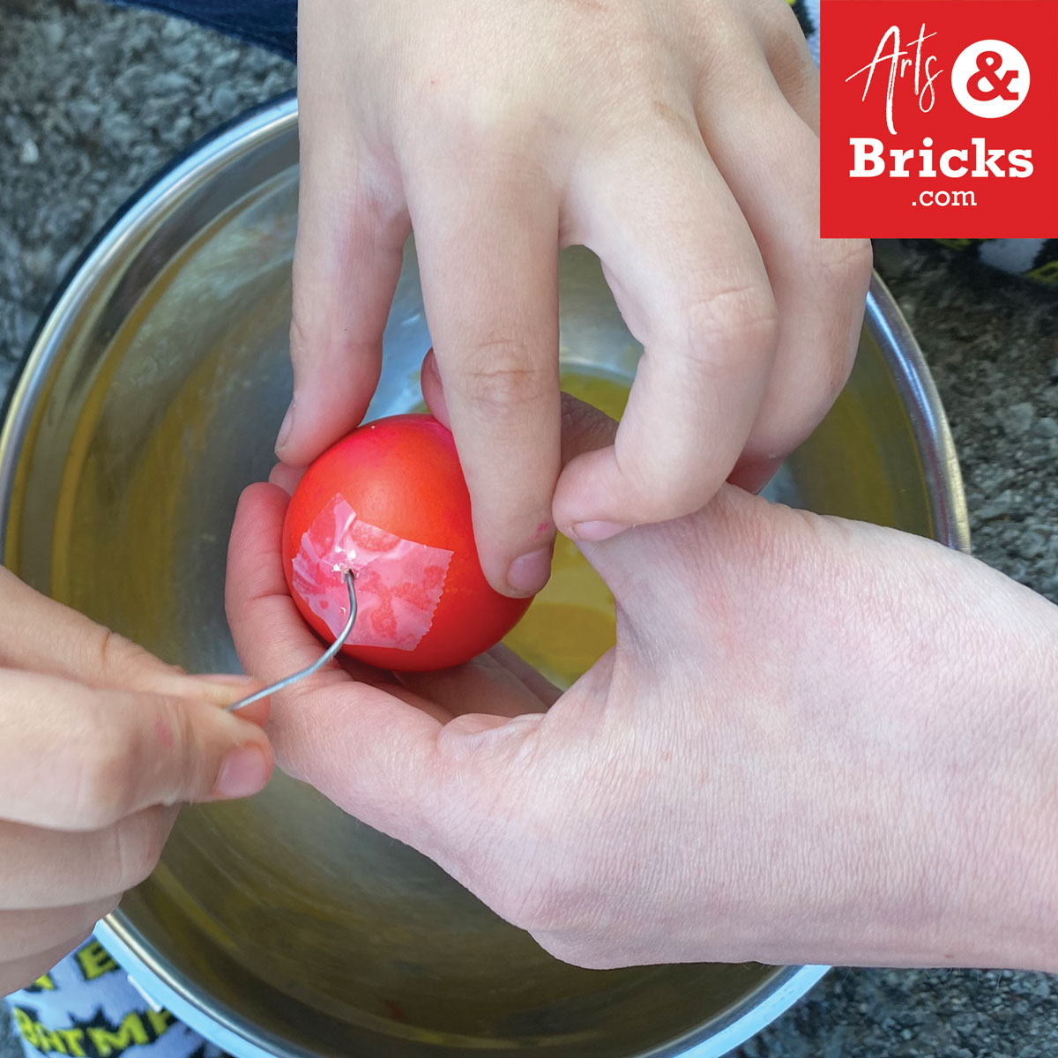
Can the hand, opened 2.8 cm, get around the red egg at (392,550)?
No
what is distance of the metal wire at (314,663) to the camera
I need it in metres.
Estimated at 0.249 m.
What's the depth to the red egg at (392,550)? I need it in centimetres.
Looks like 26.3 cm.
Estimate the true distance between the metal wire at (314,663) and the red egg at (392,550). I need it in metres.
~0.026 m
